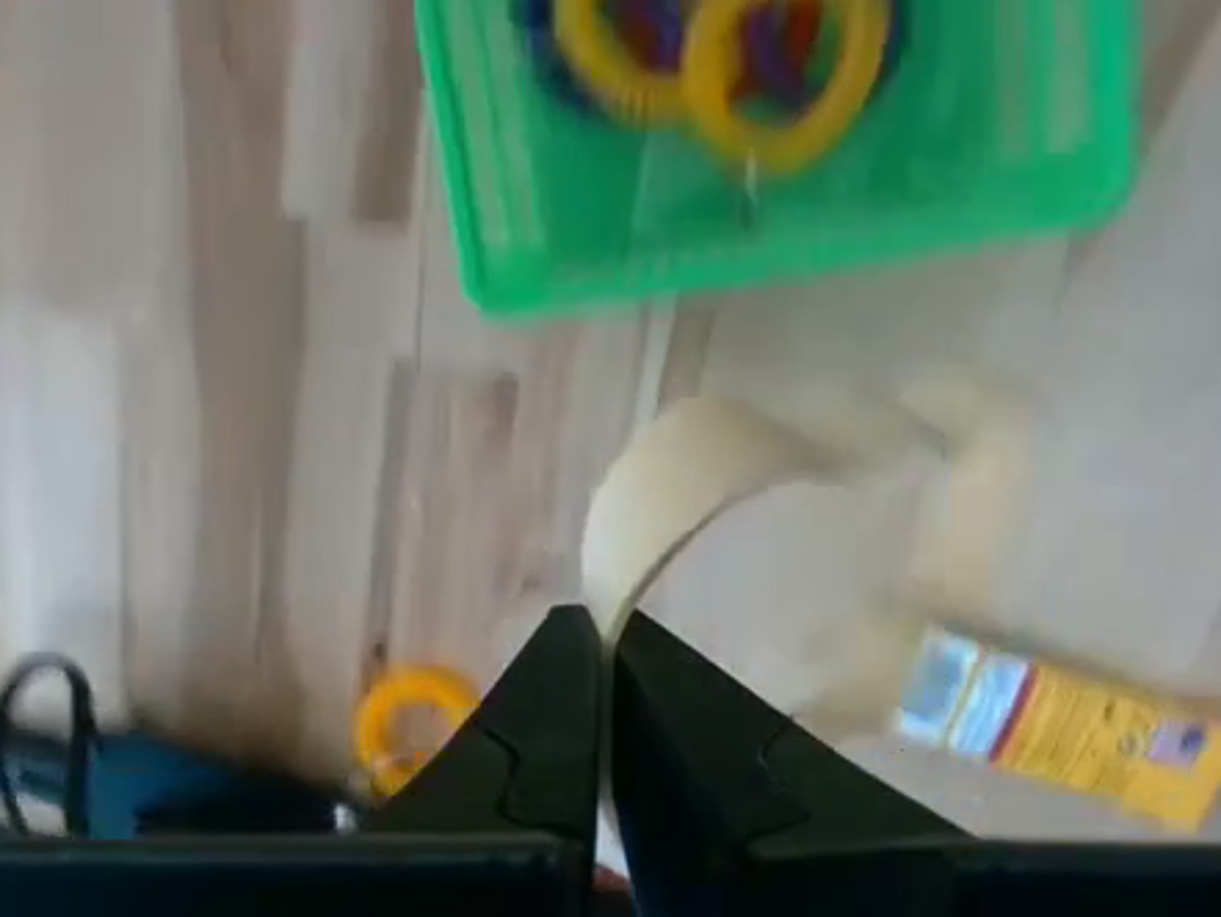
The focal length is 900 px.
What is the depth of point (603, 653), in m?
0.092
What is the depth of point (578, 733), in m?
0.073
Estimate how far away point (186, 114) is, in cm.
28.9
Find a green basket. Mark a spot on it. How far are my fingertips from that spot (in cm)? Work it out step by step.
Where the fingertips would meet: pixel (591, 660), depth ≈ 11.0 cm
Green basket: pixel (984, 156), depth ≈ 24.0 cm
Forward = object depth − fingertip depth = 24.0 − 11.0 = 13.0 cm
Right of the fingertips ≈ 11.9 cm
Down from the fingertips ≈ -11.3 cm
Total distance = √(forward² + right² + down²) = √(13.0² + 11.9² + (-11.3)²) = 20.9 cm
